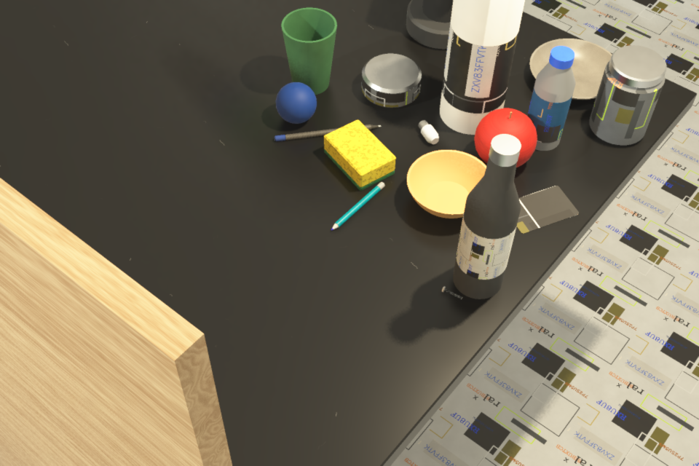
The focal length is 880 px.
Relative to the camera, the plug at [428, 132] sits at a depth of 121 cm.
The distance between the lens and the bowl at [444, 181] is 117 cm.
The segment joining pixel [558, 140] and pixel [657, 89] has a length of 14 cm.
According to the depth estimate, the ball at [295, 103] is 120 cm from the camera.
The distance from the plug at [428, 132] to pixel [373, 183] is 11 cm.
